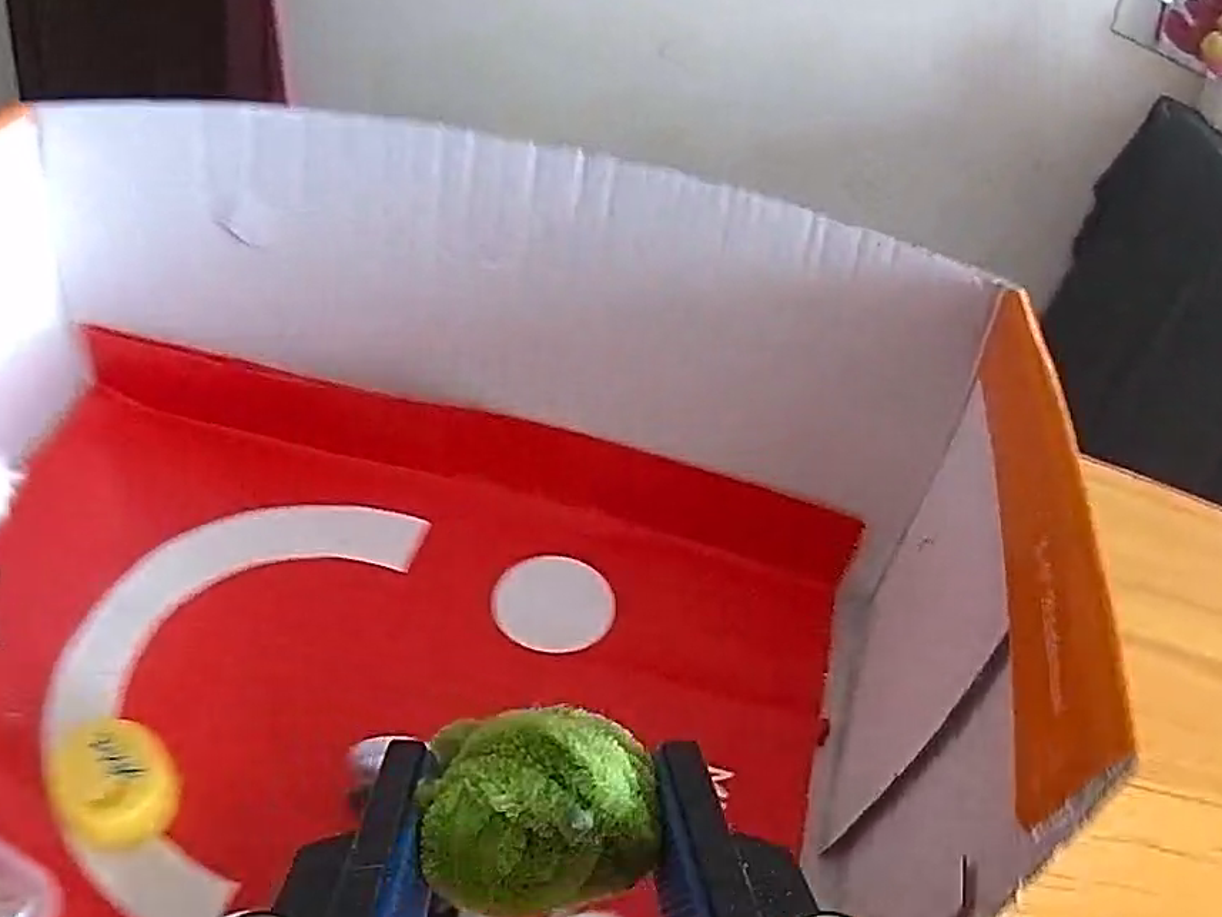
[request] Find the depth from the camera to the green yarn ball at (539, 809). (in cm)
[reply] 9.9
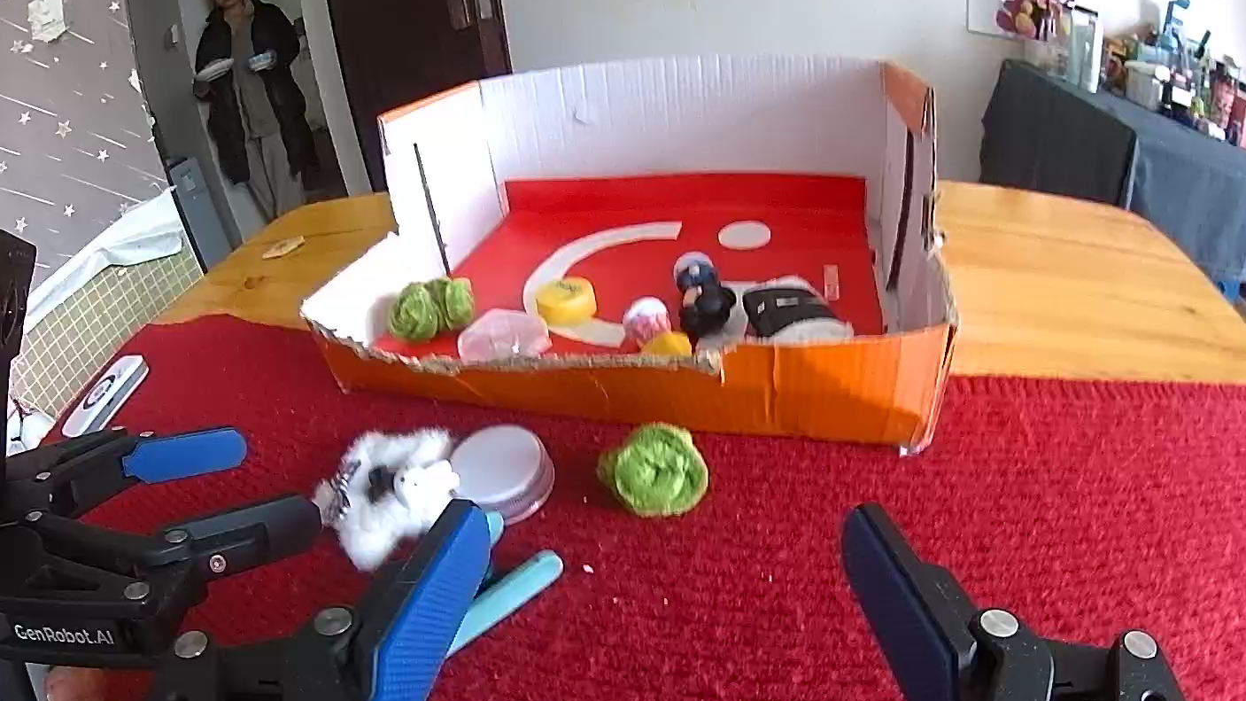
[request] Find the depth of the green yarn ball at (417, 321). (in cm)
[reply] 24.7
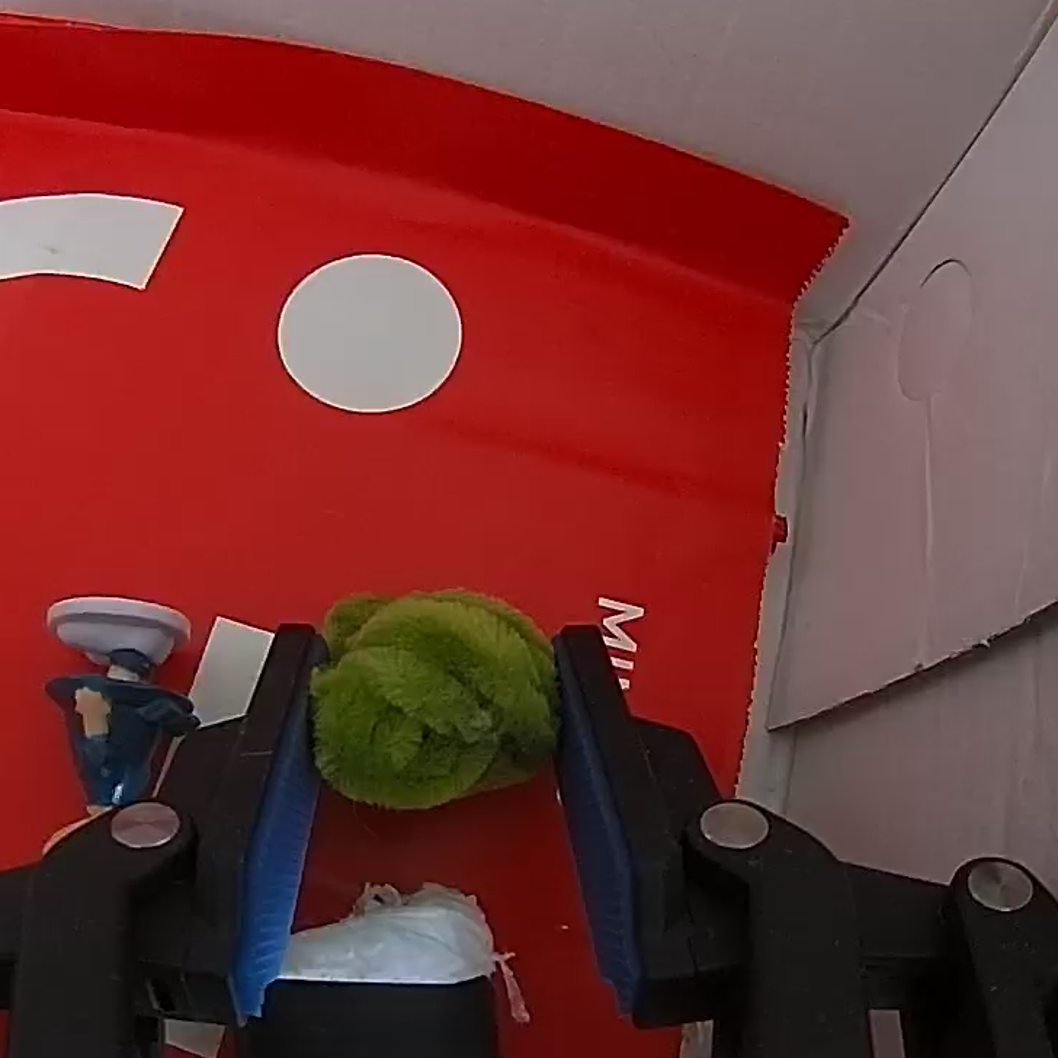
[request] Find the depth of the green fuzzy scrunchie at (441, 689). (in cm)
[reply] 10.0
